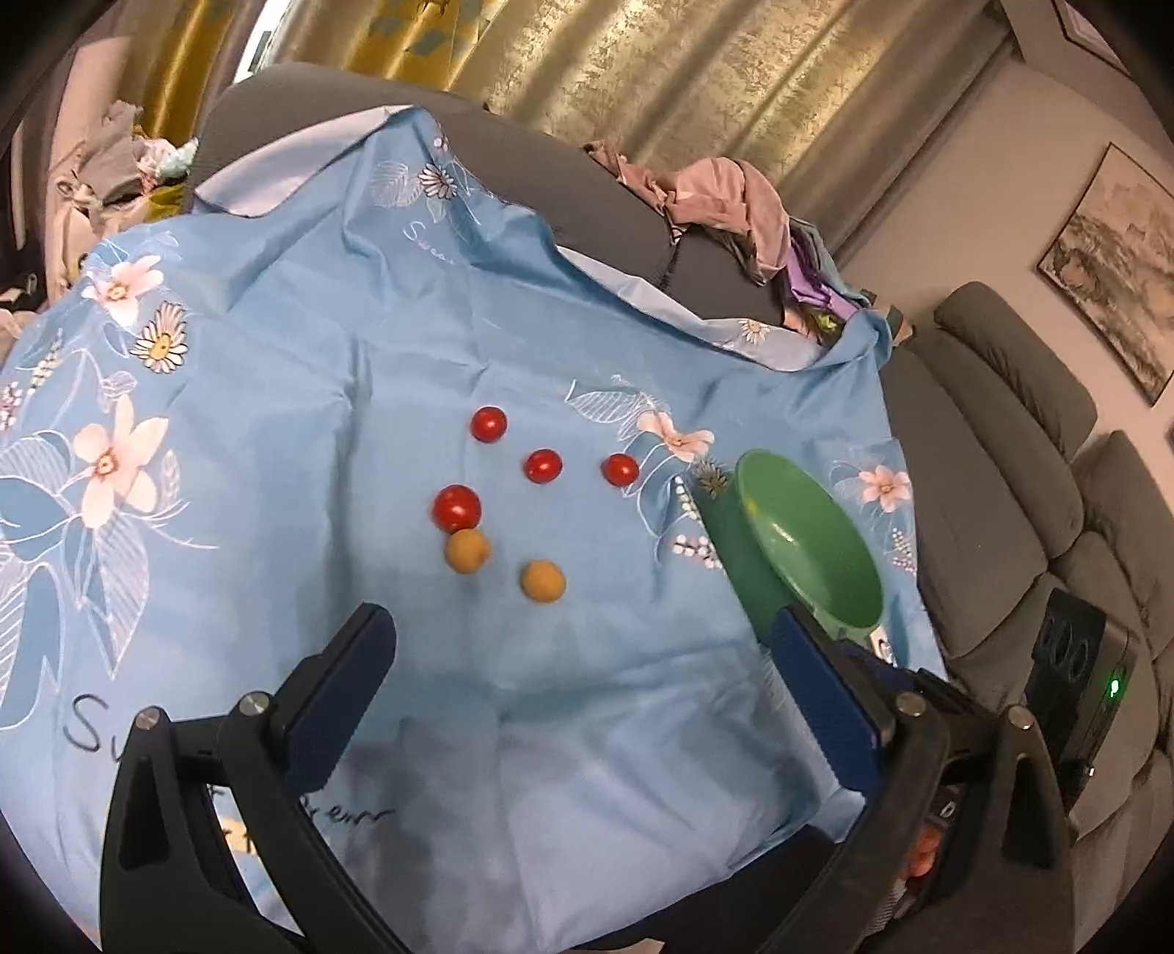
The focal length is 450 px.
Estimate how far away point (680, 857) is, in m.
0.187
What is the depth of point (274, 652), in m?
0.164
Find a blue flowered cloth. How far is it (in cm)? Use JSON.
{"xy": [234, 425], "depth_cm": 21.9}
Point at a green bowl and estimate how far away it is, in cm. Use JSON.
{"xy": [784, 541], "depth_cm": 45.9}
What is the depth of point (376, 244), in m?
0.414
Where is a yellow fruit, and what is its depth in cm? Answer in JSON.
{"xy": [467, 551], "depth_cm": 24.9}
